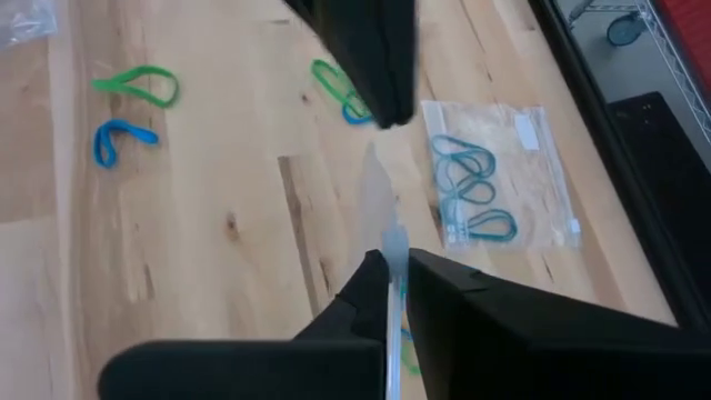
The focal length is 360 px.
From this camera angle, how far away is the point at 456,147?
0.374 metres

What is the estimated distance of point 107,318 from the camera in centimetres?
26.7

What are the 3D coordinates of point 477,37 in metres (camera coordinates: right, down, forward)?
(0.143, -0.197, 0.429)

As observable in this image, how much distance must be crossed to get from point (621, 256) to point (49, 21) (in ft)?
1.985

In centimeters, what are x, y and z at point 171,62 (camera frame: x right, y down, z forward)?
(-17.6, -13.2, 33.8)

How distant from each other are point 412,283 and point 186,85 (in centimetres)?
33.2

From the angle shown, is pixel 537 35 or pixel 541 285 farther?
pixel 537 35

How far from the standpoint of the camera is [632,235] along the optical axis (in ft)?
1.276

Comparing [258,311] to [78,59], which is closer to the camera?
[258,311]

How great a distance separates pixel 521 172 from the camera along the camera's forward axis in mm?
382

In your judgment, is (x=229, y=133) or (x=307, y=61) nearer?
(x=229, y=133)

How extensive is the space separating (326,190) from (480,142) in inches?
6.92

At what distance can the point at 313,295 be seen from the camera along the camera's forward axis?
0.302 m

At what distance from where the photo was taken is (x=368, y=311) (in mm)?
69

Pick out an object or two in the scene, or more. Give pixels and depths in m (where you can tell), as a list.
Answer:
- pale wood-grain desk (221, 221): 0.304 m
- blue band (117, 126)
- green band (138, 83)

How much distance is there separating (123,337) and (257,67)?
10.31 inches

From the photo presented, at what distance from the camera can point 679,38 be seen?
1014 mm

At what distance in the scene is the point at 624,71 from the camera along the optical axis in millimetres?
1490
